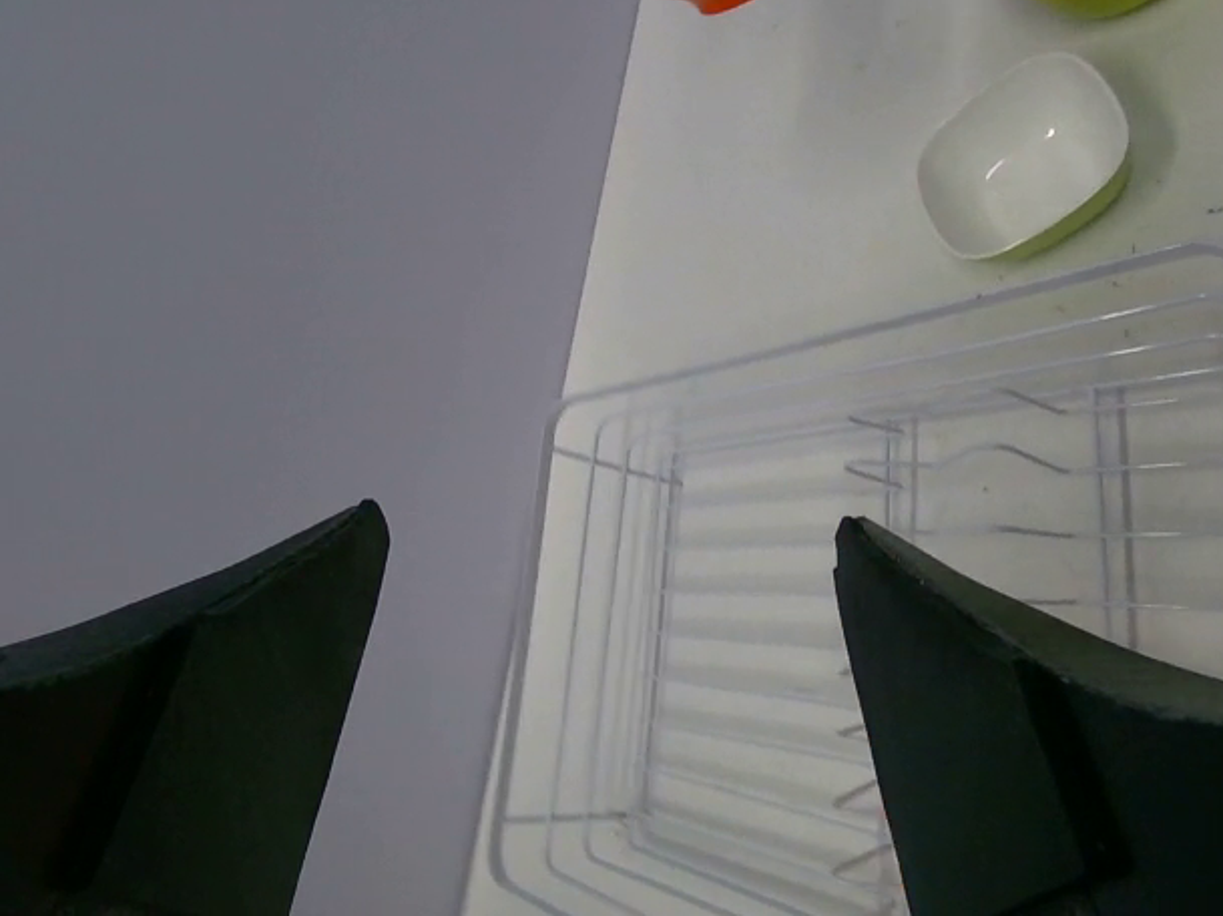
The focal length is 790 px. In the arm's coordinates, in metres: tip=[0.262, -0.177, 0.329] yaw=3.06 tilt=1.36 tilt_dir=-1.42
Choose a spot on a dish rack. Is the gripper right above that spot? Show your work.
Dish rack: pixel (1065, 434)
Where the gripper would land: (1157, 662)
Error right in the image ≈ -0.019 m
Error up in the image ≈ 0.114 m
Image right, in the arm's axes = (cos(yaw), sin(yaw)) = (cos(3.06), sin(3.06)) = (-0.997, 0.082)
Image up, in the arm's axes = (-sin(yaw), cos(yaw)) = (-0.082, -0.997)
Move = error right · image right + error up · image up = -0.019 · (-0.997, 0.082) + 0.114 · (-0.082, -0.997) = (0.010, -0.115) m
Goal = tip + move = (0.262, -0.177) + (0.010, -0.115) = (0.272, -0.292) m
Distance to move = √(0.010² + (-0.115)²) = 0.115 m
Lined up (within 0.02 m)? 0.115 ≥ 0.02, so no
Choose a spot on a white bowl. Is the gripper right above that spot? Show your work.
White bowl: pixel (1029, 161)
Where the gripper would land: (1157, 662)
Error right in the image ≈ -0.005 m
Error up in the image ≈ 0.275 m
Image right, in the arm's axes = (cos(yaw), sin(yaw)) = (cos(3.06), sin(3.06)) = (-0.997, 0.082)
Image up, in the arm's axes = (-sin(yaw), cos(yaw)) = (-0.082, -0.997)
Move = error right · image right + error up · image up = -0.005 · (-0.997, 0.082) + 0.275 · (-0.082, -0.997) = (-0.018, -0.275) m
Goal = tip + move = (0.262, -0.177) + (-0.018, -0.275) = (0.244, -0.452) m
Distance to move = √((-0.018)² + (-0.275)²) = 0.276 m
Lined up (within 0.02 m)? 0.276 ≥ 0.02, so no
